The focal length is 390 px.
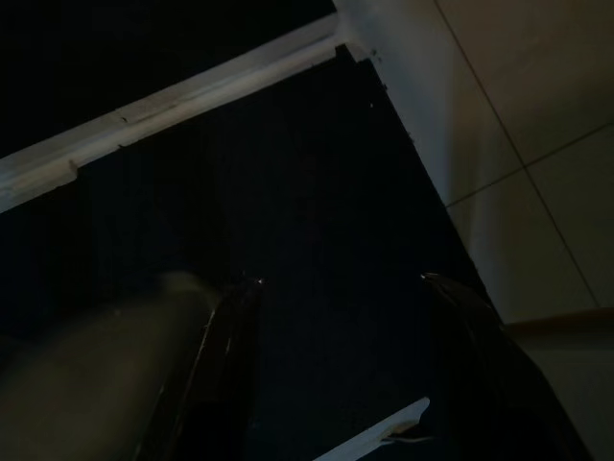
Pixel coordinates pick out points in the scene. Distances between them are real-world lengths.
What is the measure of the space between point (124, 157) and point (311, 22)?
39.9 centimetres

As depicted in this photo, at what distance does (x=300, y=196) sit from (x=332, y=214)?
0.200 ft

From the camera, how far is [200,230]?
0.617 meters

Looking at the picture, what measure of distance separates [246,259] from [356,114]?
315 millimetres

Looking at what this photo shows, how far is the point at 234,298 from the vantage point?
0.089m

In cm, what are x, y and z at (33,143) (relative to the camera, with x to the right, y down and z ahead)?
(-42.1, -12.7, 59.7)

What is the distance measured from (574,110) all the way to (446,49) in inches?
11.65

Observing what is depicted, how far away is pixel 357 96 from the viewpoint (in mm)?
683

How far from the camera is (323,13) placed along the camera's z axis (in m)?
0.691

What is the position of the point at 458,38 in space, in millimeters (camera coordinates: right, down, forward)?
(296, -361, 744)

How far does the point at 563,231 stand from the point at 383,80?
0.444m

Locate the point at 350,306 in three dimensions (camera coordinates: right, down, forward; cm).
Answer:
(7.4, 13.2, 63.2)

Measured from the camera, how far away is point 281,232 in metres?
0.632

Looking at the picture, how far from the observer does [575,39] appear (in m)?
0.795

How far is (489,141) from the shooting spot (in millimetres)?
726

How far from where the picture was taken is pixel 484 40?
0.758m

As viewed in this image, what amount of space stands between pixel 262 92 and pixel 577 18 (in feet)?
2.256

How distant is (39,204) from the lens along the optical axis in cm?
59.1
